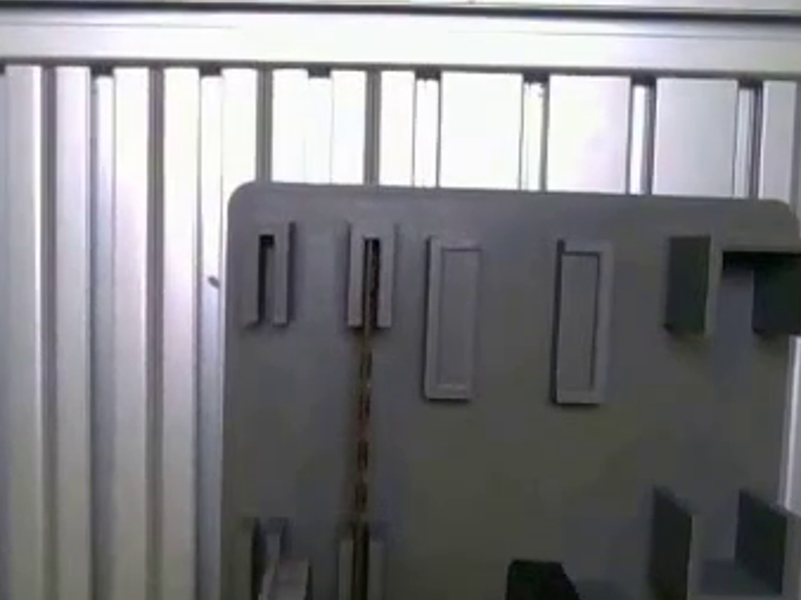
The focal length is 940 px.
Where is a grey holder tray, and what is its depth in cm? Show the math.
Position in the image: (584, 352)
Edge pixels: (224, 466), (778, 483)
Span in pixels = √((778 − 224)² + (483 − 466)²) = 554 px
Actual span ≈ 20.6 cm
Depth = focal length × actual span / span in pixels = 940 × 20.6 / 554 = 35.0 cm
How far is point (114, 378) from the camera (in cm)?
35.2
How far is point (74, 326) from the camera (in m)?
0.351
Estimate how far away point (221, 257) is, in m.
0.348
